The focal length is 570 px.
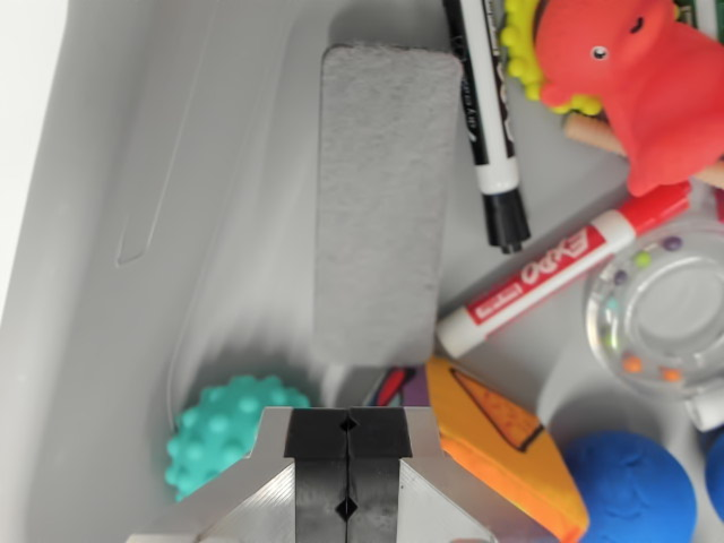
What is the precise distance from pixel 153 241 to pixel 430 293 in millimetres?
111

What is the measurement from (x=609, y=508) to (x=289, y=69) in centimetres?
23.1

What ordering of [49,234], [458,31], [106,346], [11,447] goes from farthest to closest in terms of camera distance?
[458,31]
[106,346]
[11,447]
[49,234]

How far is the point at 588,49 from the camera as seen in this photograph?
20.4 centimetres

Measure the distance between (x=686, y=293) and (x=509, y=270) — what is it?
3.18 inches

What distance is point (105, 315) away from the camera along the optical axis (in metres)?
0.179

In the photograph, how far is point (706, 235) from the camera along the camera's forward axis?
25.4 cm

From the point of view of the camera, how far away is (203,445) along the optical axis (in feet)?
0.758

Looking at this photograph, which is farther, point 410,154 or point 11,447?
point 410,154

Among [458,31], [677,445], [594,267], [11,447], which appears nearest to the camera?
[11,447]

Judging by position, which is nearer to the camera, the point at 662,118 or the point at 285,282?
the point at 662,118

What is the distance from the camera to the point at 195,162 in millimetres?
192

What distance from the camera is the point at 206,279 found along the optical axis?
0.874 ft

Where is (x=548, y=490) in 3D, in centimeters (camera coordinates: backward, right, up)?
(-21.9, 6.8, -8.3)

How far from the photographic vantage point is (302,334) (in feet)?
0.905

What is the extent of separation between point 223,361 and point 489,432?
132mm

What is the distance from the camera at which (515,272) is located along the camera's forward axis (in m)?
0.263

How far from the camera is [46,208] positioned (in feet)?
0.479

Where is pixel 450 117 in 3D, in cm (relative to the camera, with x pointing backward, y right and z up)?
(-21.6, 3.0, 5.9)

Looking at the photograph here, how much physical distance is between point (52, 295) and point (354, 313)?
11.8 cm

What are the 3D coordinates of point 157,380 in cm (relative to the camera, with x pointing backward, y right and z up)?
(-25.1, -9.3, -4.7)

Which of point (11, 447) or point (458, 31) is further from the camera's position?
point (458, 31)

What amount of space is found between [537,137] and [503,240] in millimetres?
47
